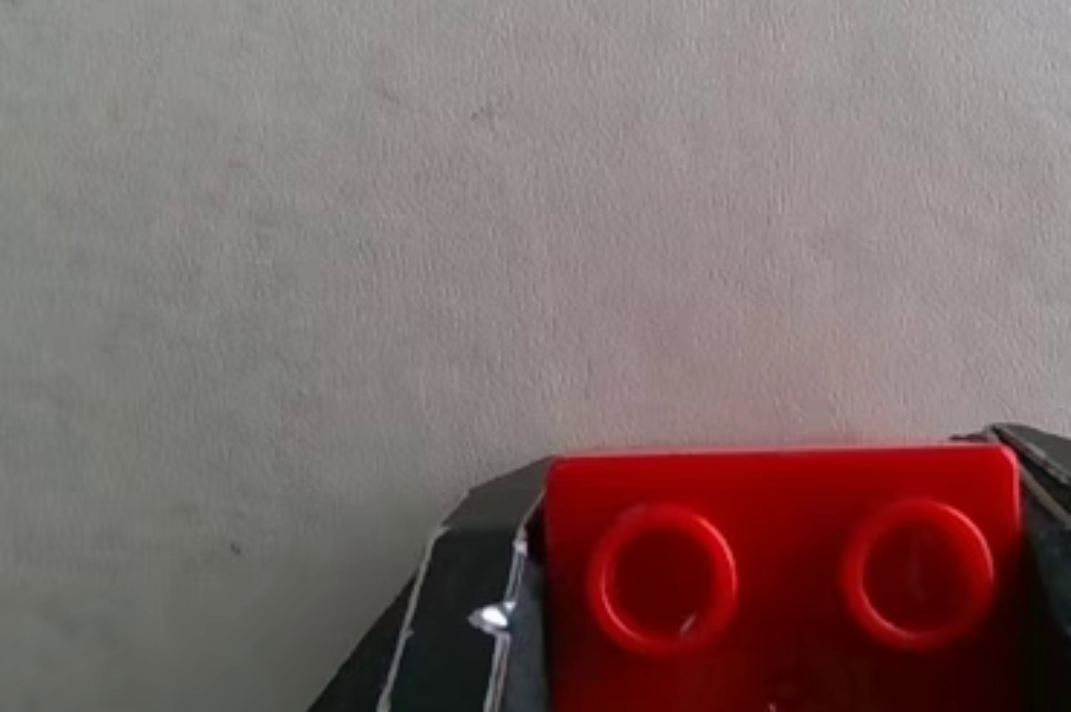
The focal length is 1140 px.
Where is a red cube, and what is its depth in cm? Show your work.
Location: (785, 626)
Endpoints: (553, 697), (1016, 682)
Apparent span = √((1016 - 553)² + (697 - 682)²) = 463 px
Real span ≈ 3.1 cm
Depth = focal length × real span / apparent span = 1140 × 3.1 / 463 = 7.6 cm
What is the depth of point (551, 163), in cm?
10.7
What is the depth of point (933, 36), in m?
0.11
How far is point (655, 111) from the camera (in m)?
0.11
